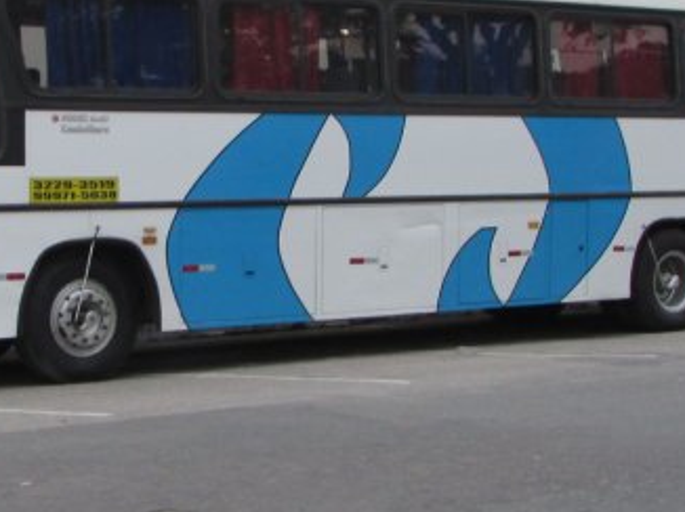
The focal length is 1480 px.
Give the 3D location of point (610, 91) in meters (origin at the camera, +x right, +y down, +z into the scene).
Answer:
(2.60, -1.60, 14.40)

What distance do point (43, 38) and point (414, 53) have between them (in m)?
3.57

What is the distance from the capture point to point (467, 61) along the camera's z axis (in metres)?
13.5

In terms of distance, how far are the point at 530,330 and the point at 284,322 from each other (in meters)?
4.14

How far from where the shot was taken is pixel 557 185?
1403 cm

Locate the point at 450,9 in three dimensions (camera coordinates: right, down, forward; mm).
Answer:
(981, -2239, 13371)

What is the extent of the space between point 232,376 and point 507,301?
10.4ft

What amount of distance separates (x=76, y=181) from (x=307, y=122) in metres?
2.18

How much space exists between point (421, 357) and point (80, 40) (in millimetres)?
4221

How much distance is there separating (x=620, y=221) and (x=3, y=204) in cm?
643

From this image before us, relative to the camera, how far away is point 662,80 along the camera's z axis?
1477 cm

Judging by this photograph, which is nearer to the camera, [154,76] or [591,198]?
[154,76]

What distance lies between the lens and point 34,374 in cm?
1167

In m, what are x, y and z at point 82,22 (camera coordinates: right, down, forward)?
(-2.00, -1.81, 11.27)

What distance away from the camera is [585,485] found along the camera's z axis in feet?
24.8

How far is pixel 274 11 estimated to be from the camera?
1227cm

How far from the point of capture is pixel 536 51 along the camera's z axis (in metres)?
13.9

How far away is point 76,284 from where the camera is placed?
37.4ft

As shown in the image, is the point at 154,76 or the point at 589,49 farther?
the point at 589,49

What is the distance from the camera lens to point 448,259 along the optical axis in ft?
43.9
